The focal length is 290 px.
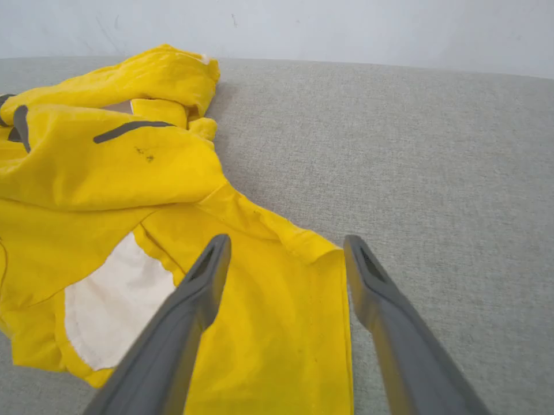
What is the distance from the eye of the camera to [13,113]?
20.1 cm

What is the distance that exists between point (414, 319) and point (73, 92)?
10.23 inches

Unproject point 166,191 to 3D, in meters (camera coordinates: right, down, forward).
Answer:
(-0.060, -0.009, 0.157)

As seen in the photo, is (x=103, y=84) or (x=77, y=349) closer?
(x=77, y=349)

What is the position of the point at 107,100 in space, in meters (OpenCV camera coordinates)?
(-0.126, -0.080, 0.213)

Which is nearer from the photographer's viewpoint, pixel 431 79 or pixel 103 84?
pixel 103 84

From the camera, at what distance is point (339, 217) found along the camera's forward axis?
7.49 inches

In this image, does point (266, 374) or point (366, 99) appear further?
point (366, 99)

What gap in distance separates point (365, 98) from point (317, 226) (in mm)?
166

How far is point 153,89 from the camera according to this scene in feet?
0.72

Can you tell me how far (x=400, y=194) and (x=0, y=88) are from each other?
0.48 m

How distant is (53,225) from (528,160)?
33.4 cm

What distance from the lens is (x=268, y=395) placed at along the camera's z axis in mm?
136

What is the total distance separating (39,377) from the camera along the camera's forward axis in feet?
0.50

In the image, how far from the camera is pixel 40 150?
0.470 feet

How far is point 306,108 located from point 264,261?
165 millimetres

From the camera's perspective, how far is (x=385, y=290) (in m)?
0.08

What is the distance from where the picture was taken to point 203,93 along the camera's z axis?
25.7cm

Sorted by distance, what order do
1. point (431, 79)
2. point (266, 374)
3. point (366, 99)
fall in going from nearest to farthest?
point (266, 374), point (366, 99), point (431, 79)

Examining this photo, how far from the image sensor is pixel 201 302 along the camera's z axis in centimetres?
8.0

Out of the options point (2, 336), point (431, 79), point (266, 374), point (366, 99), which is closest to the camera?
point (266, 374)

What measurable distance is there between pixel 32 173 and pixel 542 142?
0.36m

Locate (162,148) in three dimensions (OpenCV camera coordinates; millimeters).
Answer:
(-65, -33, 163)
